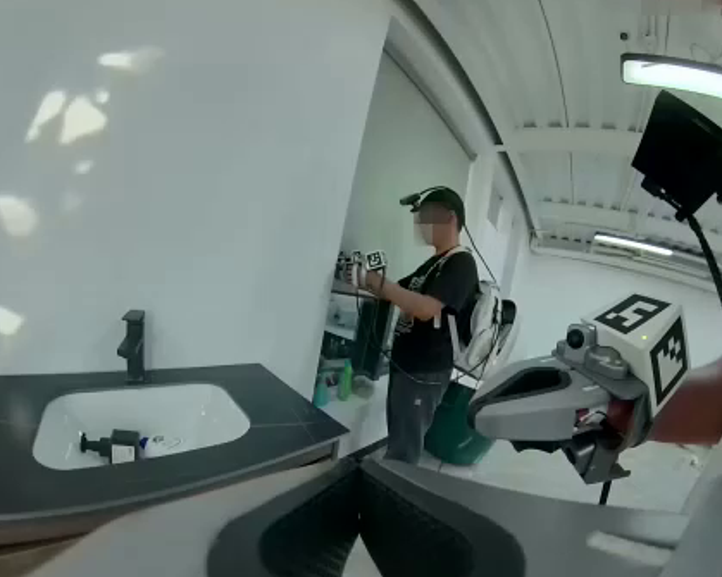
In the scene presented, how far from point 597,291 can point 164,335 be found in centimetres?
429.7

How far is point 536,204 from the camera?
2917 millimetres

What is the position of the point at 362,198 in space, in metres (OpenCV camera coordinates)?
(0.009, -0.456, 1.320)

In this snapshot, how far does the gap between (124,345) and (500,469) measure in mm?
2165

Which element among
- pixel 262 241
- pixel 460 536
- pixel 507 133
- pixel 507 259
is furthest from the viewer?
pixel 507 259

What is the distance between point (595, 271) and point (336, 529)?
13.985 ft

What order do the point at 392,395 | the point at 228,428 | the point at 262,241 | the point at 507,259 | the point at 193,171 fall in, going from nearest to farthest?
the point at 228,428, the point at 193,171, the point at 262,241, the point at 392,395, the point at 507,259

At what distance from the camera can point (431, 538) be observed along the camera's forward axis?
51 millimetres

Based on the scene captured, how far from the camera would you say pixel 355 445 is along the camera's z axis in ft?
4.39

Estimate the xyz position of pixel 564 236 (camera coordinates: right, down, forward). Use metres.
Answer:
(2.955, -0.863, 3.315)

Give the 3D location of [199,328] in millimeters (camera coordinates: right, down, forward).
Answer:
(-486, 105, 701)

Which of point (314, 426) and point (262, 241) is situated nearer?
point (314, 426)

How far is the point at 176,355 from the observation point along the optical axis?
2.153 ft

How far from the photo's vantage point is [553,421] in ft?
0.45

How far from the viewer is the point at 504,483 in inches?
51.44

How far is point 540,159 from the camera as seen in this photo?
7.078 feet

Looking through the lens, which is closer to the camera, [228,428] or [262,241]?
[228,428]

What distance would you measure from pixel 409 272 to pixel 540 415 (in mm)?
1610

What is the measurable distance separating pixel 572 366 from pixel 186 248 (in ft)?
2.75

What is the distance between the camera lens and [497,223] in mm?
2594

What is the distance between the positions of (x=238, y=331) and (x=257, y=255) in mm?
253

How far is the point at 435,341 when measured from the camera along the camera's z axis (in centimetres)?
96.0

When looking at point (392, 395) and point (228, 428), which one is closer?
point (228, 428)
